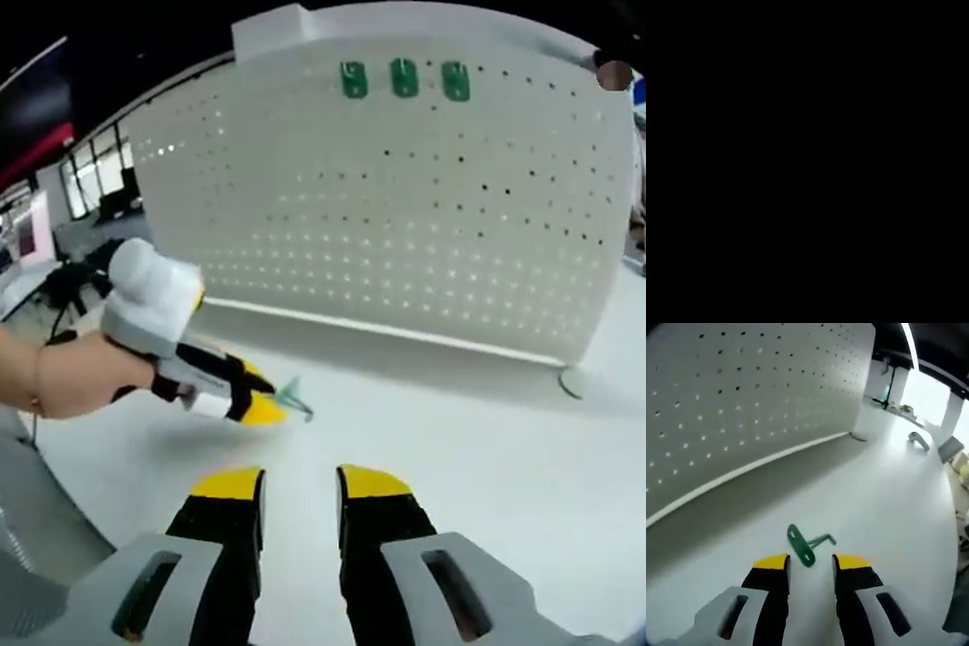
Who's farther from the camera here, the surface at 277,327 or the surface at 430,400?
Probably the surface at 277,327.
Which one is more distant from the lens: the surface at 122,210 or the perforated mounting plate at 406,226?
The surface at 122,210 is further.
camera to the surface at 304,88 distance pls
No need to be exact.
The surface at 304,88 sits about 24 centimeters away.
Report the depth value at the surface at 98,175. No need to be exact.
It's about 369 centimeters away.
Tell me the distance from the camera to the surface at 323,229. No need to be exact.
The camera is 34 centimeters from the surface at 323,229.
